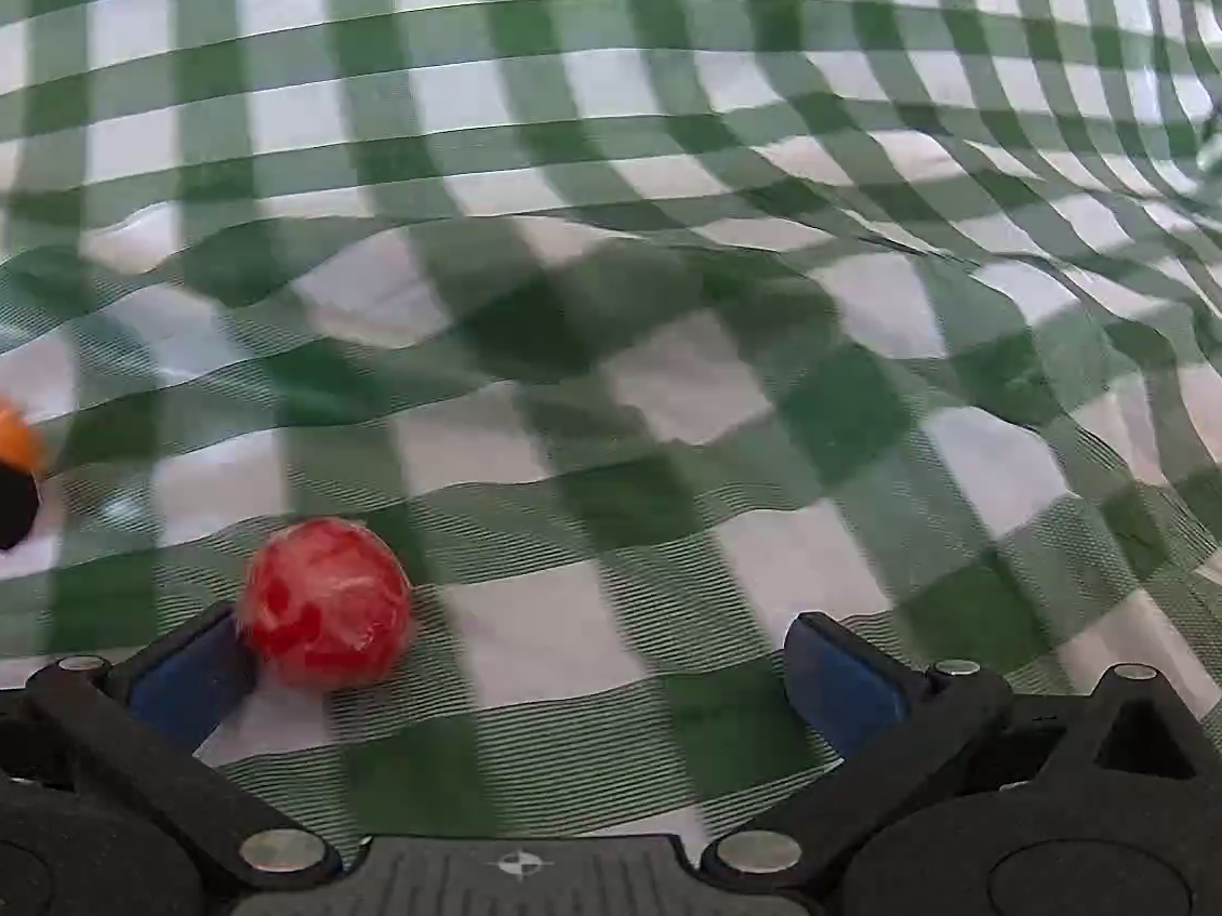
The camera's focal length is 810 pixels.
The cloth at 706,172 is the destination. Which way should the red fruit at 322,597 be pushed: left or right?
Right.
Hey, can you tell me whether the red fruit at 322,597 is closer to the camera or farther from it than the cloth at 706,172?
Closer.
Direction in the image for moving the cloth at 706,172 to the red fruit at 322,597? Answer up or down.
Down.
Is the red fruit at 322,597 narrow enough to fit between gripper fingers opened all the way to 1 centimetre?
No.
